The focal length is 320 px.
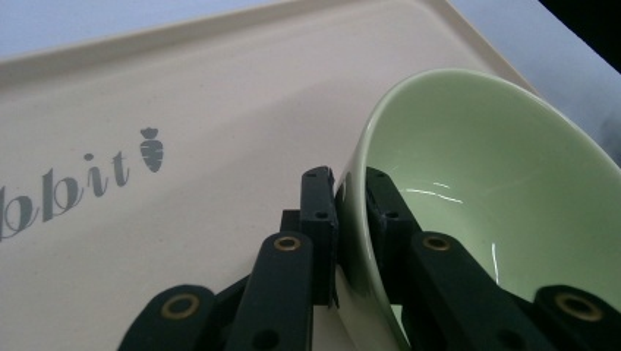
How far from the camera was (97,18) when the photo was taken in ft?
0.48

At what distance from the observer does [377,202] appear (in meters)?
0.08

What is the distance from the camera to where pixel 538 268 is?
0.12 meters

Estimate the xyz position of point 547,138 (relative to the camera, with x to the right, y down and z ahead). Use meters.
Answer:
(0.083, -0.013, 0.110)

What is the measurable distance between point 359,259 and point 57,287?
9.4cm

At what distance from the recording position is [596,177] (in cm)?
10.2

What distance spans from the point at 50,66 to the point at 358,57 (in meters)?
0.16

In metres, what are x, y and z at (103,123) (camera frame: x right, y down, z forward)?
(-0.082, -0.021, 0.124)

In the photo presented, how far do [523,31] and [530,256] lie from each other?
0.29 m

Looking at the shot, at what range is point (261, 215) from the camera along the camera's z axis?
132mm

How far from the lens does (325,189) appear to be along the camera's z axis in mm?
89

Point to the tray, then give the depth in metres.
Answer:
[182, 94], 0.143 metres

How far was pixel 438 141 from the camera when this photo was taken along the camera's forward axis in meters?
0.13

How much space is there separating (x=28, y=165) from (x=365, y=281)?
0.389 feet

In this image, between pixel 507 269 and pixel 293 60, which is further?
pixel 293 60

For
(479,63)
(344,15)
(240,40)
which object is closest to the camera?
(240,40)

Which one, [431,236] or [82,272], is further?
[82,272]

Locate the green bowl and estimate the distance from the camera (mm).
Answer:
[475, 182], 142 mm

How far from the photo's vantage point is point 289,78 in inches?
6.73
